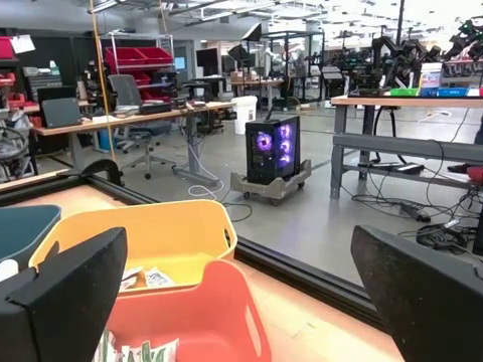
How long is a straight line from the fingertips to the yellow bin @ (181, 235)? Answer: approx. 34.2 centimetres
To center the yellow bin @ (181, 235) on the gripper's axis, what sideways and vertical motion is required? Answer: left by 4.4 centimetres, then down by 16.9 centimetres
